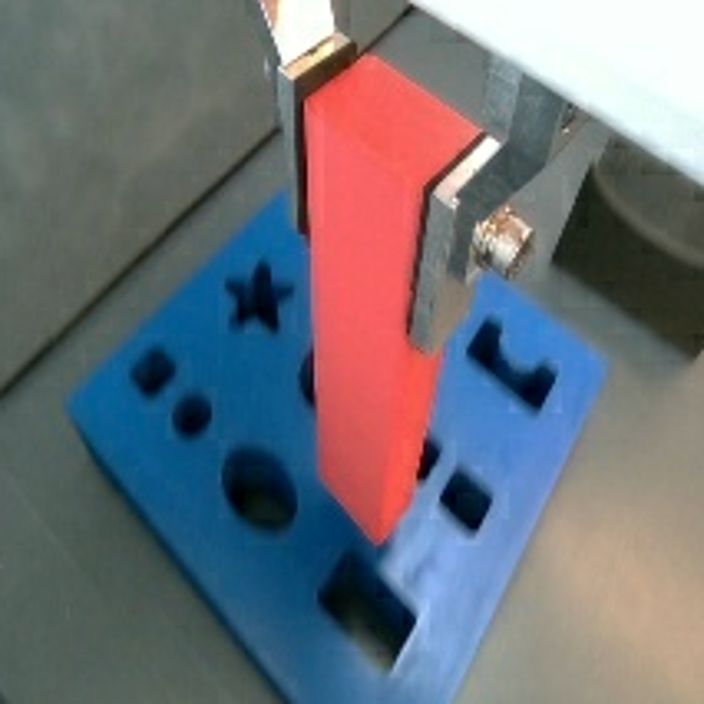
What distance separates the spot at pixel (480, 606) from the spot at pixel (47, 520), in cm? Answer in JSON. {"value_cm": 24.9}
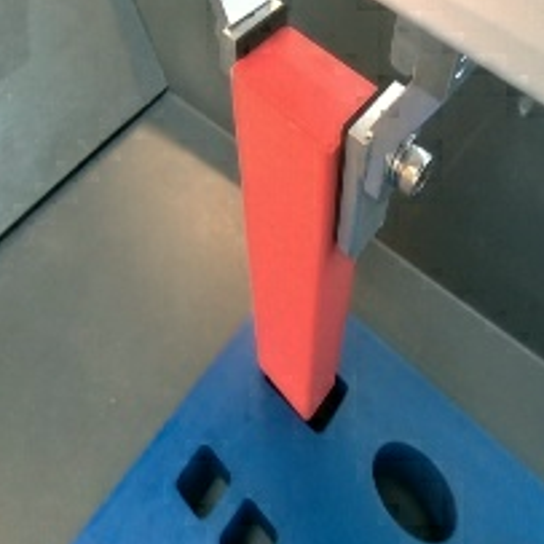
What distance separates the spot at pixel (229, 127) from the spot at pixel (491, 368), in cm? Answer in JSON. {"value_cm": 27.8}
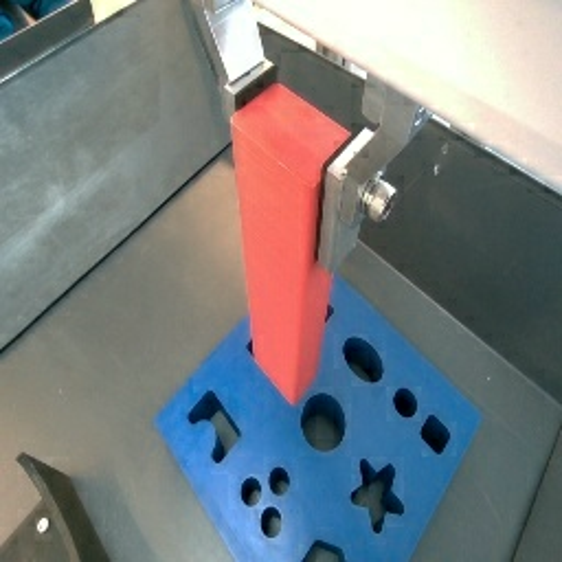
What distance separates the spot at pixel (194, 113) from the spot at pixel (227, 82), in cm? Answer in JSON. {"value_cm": 47.4}
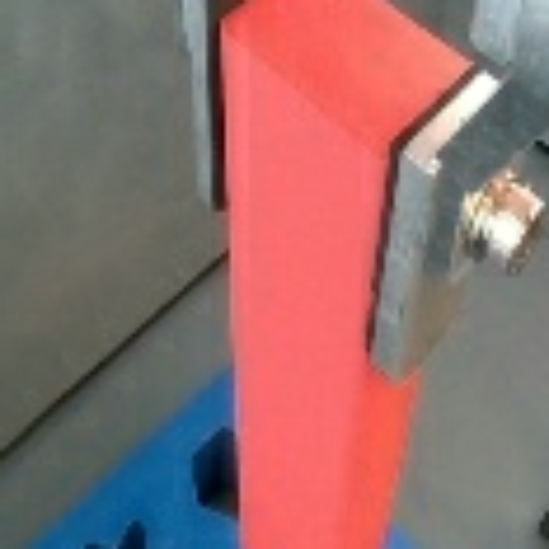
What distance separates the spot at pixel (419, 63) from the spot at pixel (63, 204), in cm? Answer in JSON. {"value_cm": 36.1}
